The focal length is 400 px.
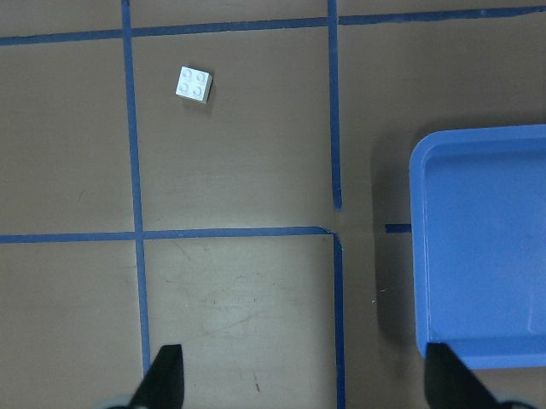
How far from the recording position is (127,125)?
1.560ft

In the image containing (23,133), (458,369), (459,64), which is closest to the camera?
(458,369)

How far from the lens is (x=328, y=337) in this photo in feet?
1.574

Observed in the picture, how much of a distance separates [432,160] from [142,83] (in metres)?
0.352

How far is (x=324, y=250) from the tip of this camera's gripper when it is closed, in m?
0.315

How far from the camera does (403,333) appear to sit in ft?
1.554

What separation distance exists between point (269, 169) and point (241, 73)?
11.6cm

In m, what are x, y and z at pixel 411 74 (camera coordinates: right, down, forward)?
(0.155, -0.150, 0.450)

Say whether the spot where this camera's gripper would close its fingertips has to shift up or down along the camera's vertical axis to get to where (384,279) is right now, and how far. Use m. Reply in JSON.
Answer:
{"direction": "down", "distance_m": 0.030}

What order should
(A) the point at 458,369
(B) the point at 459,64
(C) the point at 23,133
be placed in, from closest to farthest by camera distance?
(A) the point at 458,369 → (B) the point at 459,64 → (C) the point at 23,133

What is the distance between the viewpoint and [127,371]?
1.638 feet

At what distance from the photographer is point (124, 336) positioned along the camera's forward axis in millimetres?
496

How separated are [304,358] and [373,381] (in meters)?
0.087

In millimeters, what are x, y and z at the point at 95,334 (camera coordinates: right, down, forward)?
(-226, 162, 498)

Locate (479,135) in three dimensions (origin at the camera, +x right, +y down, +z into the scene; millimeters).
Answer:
(216, -75, 419)

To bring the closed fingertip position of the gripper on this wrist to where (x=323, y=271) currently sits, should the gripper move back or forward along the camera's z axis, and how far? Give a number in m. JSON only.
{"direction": "forward", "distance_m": 0.314}

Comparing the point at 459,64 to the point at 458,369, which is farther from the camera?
the point at 459,64

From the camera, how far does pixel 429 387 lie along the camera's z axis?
0.141 meters

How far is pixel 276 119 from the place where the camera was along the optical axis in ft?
1.522

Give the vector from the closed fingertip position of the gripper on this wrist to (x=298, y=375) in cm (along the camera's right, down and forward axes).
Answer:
(1.6, 15.1, 32.6)

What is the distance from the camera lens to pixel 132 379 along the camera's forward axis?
0.500 m

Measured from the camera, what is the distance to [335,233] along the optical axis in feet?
1.541

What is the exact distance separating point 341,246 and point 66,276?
1.128ft

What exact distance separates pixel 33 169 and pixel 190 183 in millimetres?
197

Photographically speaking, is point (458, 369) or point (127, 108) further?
point (127, 108)

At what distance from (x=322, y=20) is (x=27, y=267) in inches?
18.48

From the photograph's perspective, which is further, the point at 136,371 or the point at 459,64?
the point at 136,371
